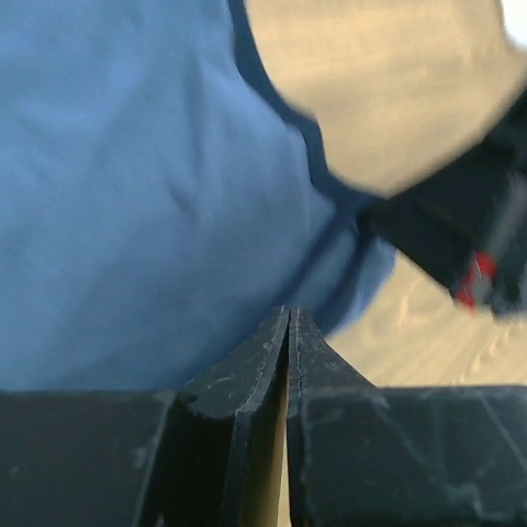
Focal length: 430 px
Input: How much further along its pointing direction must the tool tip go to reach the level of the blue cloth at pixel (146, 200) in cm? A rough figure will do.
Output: 6cm
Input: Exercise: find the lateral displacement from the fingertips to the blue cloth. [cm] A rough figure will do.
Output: left 6cm
